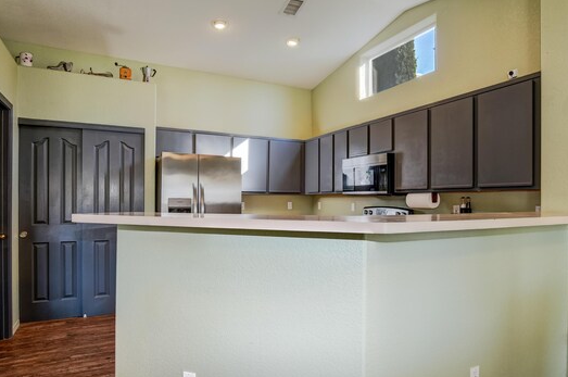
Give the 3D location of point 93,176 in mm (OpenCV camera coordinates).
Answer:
(-2032, -126, 3954)

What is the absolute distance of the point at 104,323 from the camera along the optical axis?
3696 millimetres

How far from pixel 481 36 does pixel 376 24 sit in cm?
131

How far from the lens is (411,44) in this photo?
13.4 feet

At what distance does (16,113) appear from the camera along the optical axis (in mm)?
3613

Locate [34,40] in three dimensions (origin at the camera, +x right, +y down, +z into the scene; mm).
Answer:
(-2663, -1574, 3979)

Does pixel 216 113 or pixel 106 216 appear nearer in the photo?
pixel 106 216

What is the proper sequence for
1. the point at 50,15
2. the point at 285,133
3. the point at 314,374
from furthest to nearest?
1. the point at 285,133
2. the point at 50,15
3. the point at 314,374

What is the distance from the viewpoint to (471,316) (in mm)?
1790

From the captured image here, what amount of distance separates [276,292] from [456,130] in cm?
229

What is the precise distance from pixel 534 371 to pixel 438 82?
265 centimetres

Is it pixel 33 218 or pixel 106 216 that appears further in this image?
pixel 33 218

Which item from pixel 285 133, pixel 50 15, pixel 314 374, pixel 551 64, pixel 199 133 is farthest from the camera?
pixel 285 133

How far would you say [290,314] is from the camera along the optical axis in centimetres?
157

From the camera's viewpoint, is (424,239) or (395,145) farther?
(395,145)

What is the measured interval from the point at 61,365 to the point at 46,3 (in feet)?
10.3

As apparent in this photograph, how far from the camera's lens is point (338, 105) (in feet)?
17.0

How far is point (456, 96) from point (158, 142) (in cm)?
332

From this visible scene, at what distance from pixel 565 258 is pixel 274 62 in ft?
12.8

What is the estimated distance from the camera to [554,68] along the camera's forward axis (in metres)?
2.38

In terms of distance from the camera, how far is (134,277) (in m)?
1.87

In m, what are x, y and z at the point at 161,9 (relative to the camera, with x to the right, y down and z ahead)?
(-1.22, -1.78, 3.69)

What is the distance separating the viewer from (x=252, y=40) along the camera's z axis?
14.4 feet
